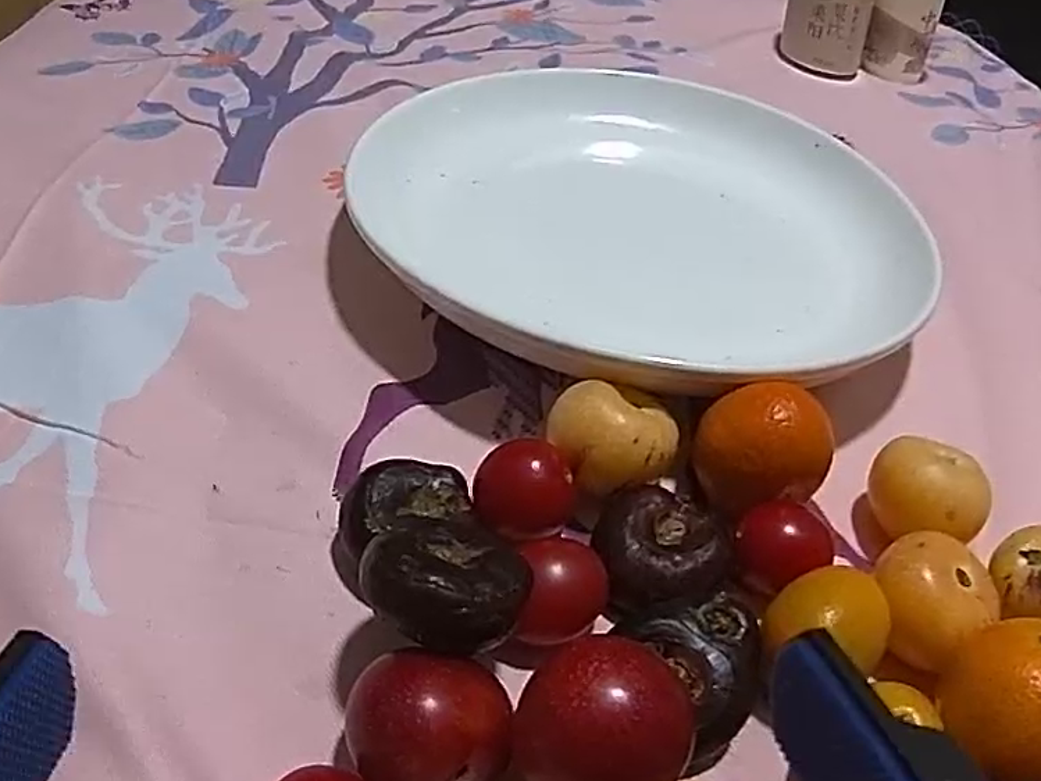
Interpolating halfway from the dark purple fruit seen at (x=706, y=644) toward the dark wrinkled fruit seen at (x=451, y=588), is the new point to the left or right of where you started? Left
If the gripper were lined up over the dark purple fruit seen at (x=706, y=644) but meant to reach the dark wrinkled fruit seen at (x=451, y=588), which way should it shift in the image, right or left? Left
